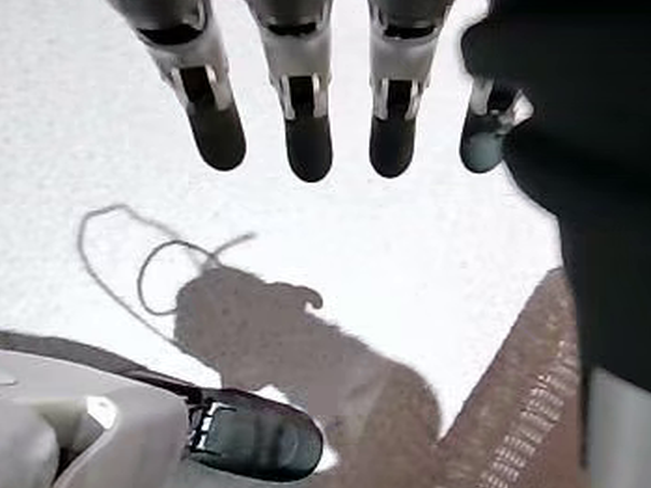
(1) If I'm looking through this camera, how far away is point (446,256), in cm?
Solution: about 55.3 centimetres
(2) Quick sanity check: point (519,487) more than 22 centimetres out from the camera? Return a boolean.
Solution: true
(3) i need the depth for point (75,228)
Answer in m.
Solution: about 0.507 metres
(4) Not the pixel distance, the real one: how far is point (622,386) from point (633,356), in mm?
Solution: about 5 millimetres
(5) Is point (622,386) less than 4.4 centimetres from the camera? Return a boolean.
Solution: false
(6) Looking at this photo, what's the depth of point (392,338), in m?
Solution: about 0.525 metres
